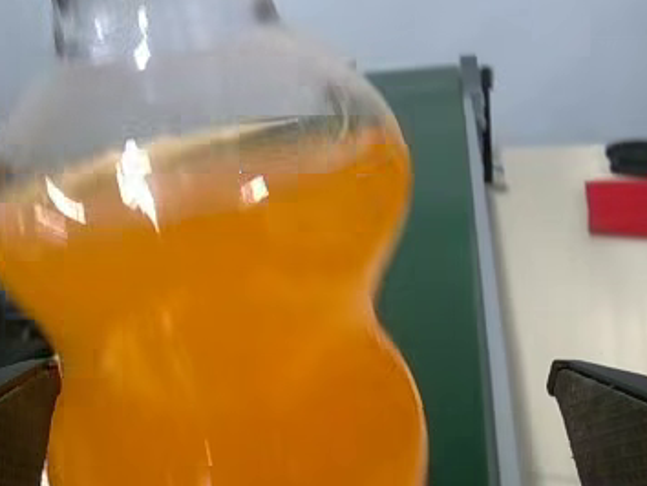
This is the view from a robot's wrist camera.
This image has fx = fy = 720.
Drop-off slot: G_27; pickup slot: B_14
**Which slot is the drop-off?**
The drop-off slot is G_27.

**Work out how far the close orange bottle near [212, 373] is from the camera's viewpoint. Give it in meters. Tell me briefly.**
0.093 m.

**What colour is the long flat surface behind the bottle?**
Dark green

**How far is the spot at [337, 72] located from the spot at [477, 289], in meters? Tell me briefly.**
Roughly 0.205 m in a straight line.

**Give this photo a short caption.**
A curvy bottle of orange liquid seen up close from a gripper, with a green surface behind it.

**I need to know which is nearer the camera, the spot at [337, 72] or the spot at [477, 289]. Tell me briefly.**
The spot at [337, 72] is closer.

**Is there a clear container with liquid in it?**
Yes, a clear, curvy container is partly filled with liquid.

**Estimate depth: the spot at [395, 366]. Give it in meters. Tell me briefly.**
Maybe 0.118 m.

